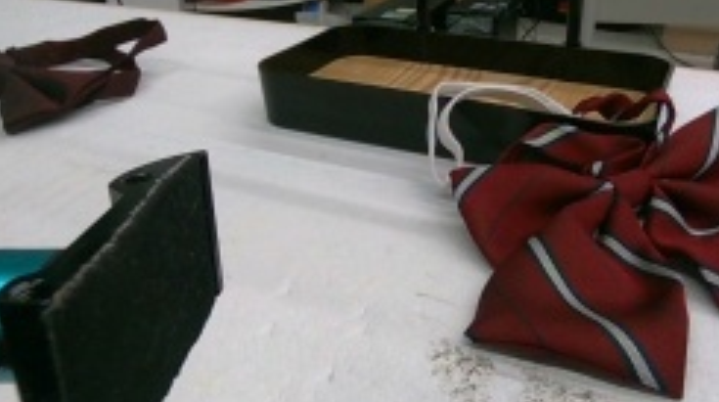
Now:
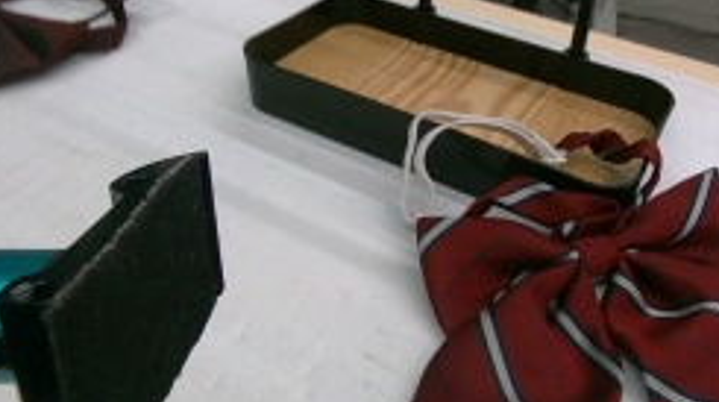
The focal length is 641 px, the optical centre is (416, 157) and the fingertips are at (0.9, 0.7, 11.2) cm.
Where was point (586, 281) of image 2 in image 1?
[626, 206]
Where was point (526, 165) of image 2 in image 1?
[548, 119]
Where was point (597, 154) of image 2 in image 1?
[609, 118]
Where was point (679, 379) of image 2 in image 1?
out of view
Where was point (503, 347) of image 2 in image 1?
[557, 265]
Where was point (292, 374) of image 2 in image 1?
[346, 315]
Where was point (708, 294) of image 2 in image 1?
out of view
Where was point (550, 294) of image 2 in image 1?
[593, 222]
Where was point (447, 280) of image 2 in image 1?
[489, 219]
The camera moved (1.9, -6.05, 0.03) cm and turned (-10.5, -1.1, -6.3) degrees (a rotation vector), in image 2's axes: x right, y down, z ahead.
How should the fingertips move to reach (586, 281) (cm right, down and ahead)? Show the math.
In image 1: (626, 206)
Lens distortion: small
With the camera's turn undone = (626, 206) rotated by (10.5, 1.1, 6.3) degrees = (639, 112)
Disparity in y = 112 - 281 = -169 px
Pixels from centre = 112 - 157 = -45 px
Depth = (focal length * move down - pixels from centre * move ahead) / disparity = (641 * (-6.05) - (-45) * 0.03) / (-169) = (-3878.05 - (-1.35)) / (-169) = -3876.7 / (-169) = 22.9 cm
Right of the camera = (x - centre x) * depth / focal length = (586 - 416) * 22.9 / 641 = 6.1 cm
Down from the camera = (y - centre y) * depth / focal length = (281 - 157) * 22.9 / 641 = 4.4 cm
Offset = (right, down, depth) - fingertips = (6.1, 4.4, 22.9) - (0.9, 0.7, 11.2) = (5.2, 3.7, 11.7) cm
Would closing now pinch that exact spot? no
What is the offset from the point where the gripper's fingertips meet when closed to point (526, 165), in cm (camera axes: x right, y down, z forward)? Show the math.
In image 1: (548, 119)
Lens distortion: small
With the camera's turn undone = (548, 119) rotated by (10.5, 1.1, 6.3) degrees = (575, 14)
Disparity in y = 14 - 165 = -151 px
Pixels from centre = 14 - 157 = -143 px
Depth = (focal length * move down - pixels from centre * move ahead) / disparity = (641 * (-6.05) - (-143) * 0.03) / (-151) = (-3878.05 - (-4.29)) / (-151) = -3873.76 / (-151) = 25.7 cm
Right of the camera = (x - centre x) * depth / focal length = (526 - 416) * 25.7 / 641 = 4.4 cm
Down from the camera = (y - centre y) * depth / focal length = (165 - 157) * 25.7 / 641 = 0.3 cm
Offset = (right, down, depth) - fingertips = (4.4, 0.3, 25.7) - (0.9, 0.7, 11.2) = (3.5, -0.4, 14.5) cm
Would closing now pinch that exact spot? no
